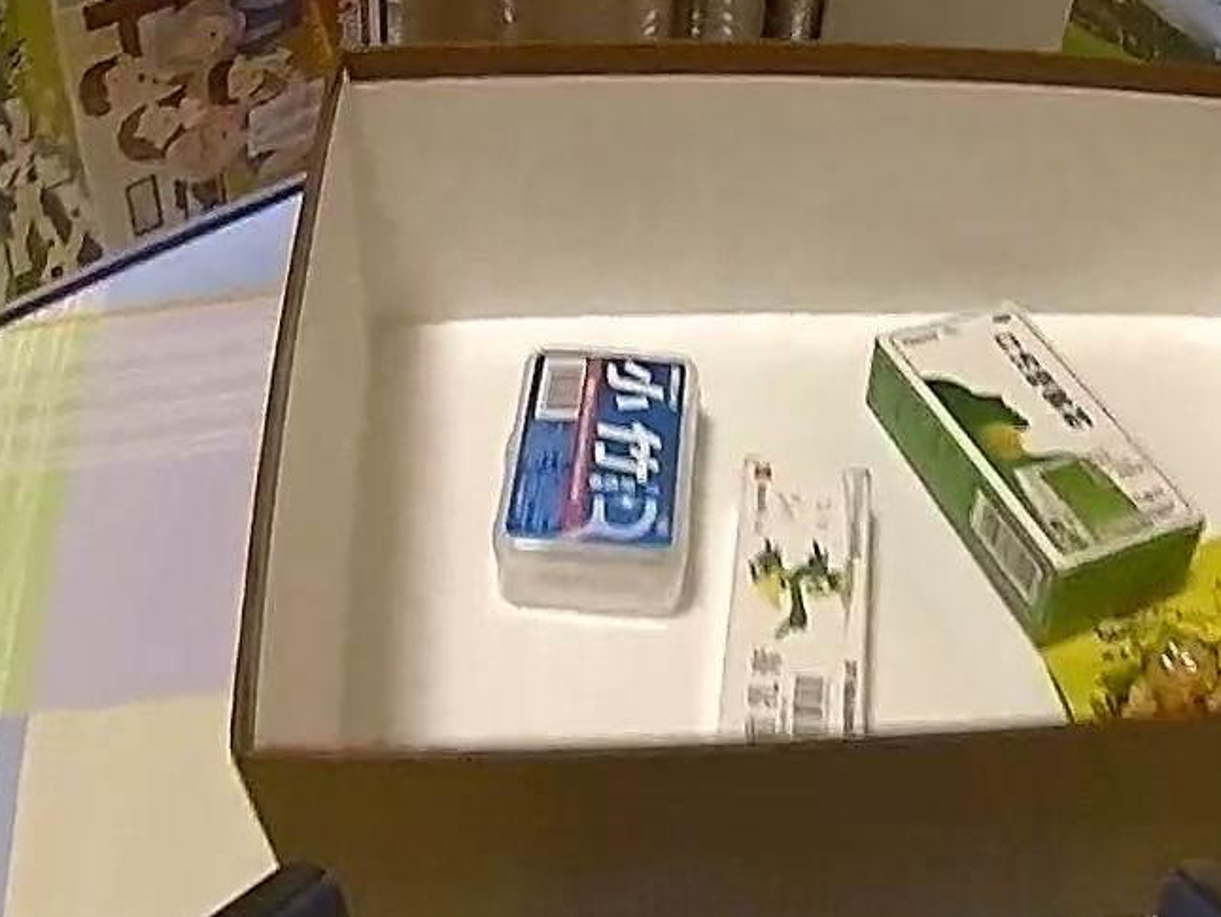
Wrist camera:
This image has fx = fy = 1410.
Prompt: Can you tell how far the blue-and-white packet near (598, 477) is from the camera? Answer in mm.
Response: It's about 415 mm away.

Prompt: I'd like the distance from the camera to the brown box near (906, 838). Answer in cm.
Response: It's about 30.6 cm away.

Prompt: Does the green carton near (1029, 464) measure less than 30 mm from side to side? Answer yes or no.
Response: no

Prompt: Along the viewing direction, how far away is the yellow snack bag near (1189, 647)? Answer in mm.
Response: Around 416 mm.

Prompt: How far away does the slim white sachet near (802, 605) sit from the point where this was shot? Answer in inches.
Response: I'd say 15.8 in.

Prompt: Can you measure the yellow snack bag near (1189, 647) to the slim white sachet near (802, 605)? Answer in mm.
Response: About 121 mm, straight-line.

